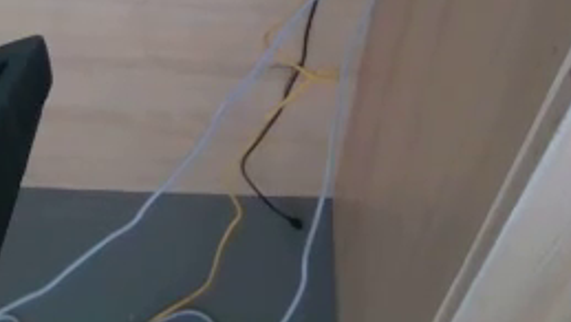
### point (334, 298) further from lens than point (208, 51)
Yes

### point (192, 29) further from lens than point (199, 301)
No

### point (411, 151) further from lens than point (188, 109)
No

